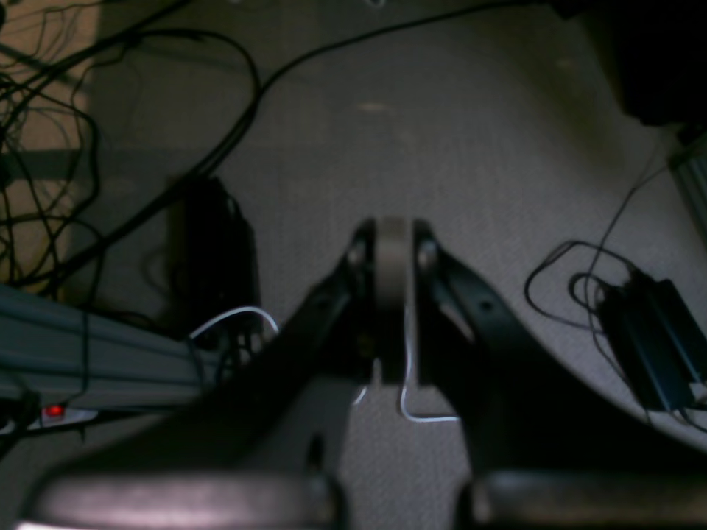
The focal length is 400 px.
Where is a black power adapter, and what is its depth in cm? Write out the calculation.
Pixel: (664, 354)
Endpoints: (619, 363), (694, 320)
Apparent size = √((694 − 619)² + (363 − 320)²) = 86 px
True size ≈ 17.4 cm
Depth = focal length × true size / apparent size = 400 × 17.4 / 86 = 80.9 cm
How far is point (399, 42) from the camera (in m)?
0.94
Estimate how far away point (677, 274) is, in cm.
86.8
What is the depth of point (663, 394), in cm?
76.0
